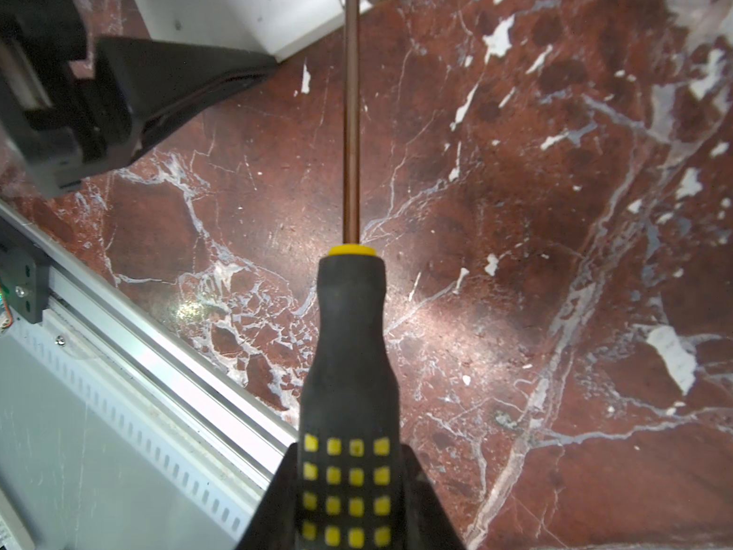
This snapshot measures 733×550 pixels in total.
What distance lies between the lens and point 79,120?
9.2 centimetres

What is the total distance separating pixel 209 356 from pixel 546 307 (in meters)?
0.206

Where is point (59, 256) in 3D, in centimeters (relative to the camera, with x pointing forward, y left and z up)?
(24.6, 25.4, 1.4)

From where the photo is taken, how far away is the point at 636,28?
11.3 cm

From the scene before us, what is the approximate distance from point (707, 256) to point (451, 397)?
0.111 metres

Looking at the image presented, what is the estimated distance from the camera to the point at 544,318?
0.144 meters

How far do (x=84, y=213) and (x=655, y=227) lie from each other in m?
0.335

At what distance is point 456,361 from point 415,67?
12.7 centimetres

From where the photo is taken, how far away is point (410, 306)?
0.162m

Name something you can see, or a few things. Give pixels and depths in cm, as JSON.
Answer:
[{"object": "screwdriver", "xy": [348, 333], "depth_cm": 7.7}]

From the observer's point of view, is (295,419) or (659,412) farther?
(295,419)

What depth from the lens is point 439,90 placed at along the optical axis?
5.32 inches

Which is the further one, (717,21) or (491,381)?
(491,381)

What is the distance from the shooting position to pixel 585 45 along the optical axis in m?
0.118

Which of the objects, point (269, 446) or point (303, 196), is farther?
point (269, 446)

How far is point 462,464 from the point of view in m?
0.174

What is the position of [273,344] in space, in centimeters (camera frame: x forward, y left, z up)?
(19.6, 5.9, -4.1)

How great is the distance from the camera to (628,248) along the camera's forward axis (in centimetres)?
12.9
